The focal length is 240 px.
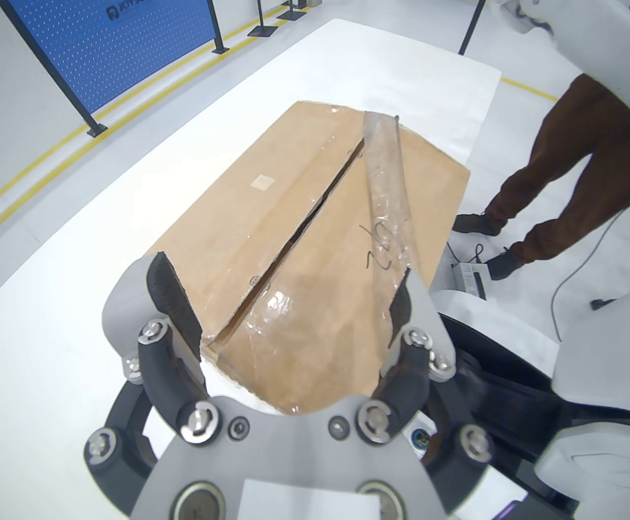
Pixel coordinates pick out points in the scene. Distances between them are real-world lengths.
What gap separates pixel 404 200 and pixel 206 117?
54.7 cm

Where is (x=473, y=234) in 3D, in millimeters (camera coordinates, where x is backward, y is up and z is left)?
(-1271, 158, -973)

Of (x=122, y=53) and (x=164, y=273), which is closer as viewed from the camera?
(x=164, y=273)

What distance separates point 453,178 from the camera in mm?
253

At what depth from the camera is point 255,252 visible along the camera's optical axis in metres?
0.210

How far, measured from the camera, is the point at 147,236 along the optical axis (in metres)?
0.417

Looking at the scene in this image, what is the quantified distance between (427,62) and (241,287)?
90.4 cm

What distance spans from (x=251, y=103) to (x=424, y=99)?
0.449 m

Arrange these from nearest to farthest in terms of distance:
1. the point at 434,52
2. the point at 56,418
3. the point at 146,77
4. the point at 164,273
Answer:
1. the point at 164,273
2. the point at 56,418
3. the point at 434,52
4. the point at 146,77

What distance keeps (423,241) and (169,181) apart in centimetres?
47.8

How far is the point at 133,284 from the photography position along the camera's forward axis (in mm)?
86

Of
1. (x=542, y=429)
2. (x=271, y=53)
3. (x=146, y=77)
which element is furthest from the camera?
(x=271, y=53)

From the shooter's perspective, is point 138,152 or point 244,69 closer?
point 138,152

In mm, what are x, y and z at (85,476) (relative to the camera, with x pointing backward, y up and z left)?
(-267, -279, 277)

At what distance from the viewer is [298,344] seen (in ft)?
0.605

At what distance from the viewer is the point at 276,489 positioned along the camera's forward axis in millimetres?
51

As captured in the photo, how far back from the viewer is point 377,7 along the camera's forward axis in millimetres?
2771

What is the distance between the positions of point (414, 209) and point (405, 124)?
433mm

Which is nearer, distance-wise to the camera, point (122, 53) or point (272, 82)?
point (272, 82)

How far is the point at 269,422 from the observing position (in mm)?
62

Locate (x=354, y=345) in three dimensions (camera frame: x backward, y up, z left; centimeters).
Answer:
(-18.7, -6.6, -4.5)

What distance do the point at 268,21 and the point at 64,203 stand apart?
2.978m

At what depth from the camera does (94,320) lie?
0.353m
